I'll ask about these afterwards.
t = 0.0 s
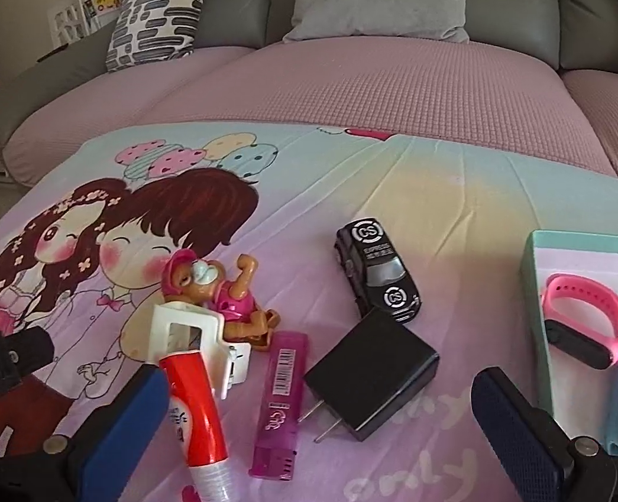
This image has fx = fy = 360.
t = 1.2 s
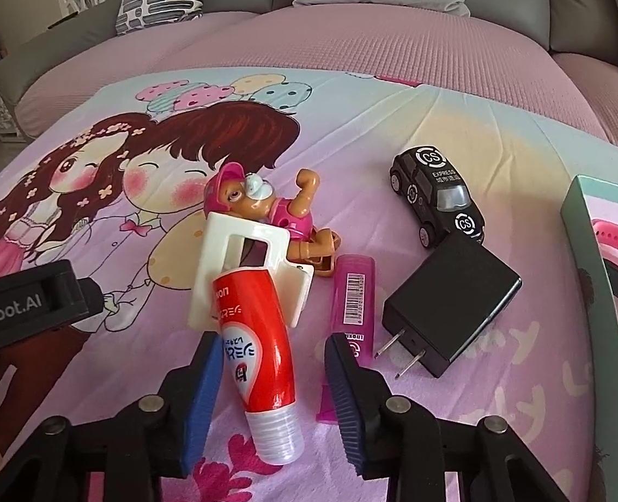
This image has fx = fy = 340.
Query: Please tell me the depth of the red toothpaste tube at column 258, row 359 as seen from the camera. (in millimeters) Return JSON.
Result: {"result_mm": 110}
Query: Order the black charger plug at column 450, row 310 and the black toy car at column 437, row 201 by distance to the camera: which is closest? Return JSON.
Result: {"result": "black charger plug"}
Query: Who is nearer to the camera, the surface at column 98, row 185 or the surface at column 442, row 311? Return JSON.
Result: {"result": "surface at column 442, row 311"}
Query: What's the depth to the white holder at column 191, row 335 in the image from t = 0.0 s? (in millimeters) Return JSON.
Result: {"result_mm": 167}
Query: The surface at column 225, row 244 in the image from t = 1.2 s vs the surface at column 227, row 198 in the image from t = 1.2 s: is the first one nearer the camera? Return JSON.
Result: {"result": true}
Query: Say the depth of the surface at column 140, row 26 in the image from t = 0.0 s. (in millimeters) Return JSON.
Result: {"result_mm": 850}
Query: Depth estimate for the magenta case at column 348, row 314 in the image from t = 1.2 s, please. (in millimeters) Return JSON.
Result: {"result_mm": 141}
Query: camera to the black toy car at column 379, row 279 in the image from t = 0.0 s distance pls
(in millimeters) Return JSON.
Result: {"result_mm": 193}
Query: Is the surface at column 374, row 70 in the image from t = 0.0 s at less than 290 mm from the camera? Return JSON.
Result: {"result": false}
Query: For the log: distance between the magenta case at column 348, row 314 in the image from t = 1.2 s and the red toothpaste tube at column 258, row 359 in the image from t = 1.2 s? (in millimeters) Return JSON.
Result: {"result_mm": 47}
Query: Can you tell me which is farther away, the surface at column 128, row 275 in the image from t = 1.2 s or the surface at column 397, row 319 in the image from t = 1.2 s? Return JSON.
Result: {"result": "surface at column 128, row 275 in the image from t = 1.2 s"}
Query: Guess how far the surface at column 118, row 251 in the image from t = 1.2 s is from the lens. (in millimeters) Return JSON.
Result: {"result_mm": 189}
